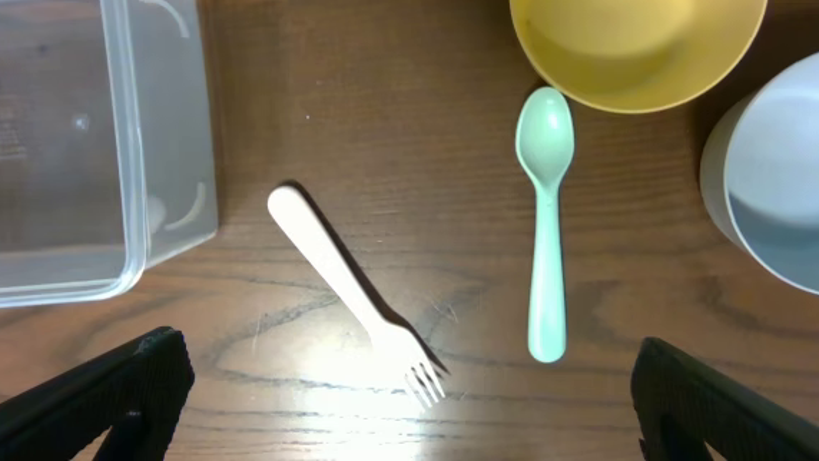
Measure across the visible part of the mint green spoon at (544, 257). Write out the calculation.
Physical size ≈ 16.0 cm
Edge pixels: (544, 88), (544, 361)
Size in pixels = 361 − 88 = 273 px
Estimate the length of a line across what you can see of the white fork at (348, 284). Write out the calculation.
Physical size ≈ 16.5 cm
Edge pixels: (277, 188), (436, 401)
Size in pixels = √((436 − 277)² + (401 − 188)²) = 266 px
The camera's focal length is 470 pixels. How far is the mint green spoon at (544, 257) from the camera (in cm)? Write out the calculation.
Depth = focal length × physical size / size in pixels = 470 × 16.0 / 273 = 27.5 cm
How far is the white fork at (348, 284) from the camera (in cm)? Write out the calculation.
Depth = focal length × physical size / size in pixels = 470 × 16.5 / 266 = 29.2 cm
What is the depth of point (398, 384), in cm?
29.0
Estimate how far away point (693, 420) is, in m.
0.075
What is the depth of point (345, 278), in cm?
28.4
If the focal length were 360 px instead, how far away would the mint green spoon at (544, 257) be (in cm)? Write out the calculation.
Depth = focal length × physical size / size in pixels = 360 × 16.0 / 273 = 21.1 cm
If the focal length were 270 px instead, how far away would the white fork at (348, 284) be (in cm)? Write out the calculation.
Depth = focal length × physical size / size in pixels = 270 × 16.5 / 266 = 16.7 cm
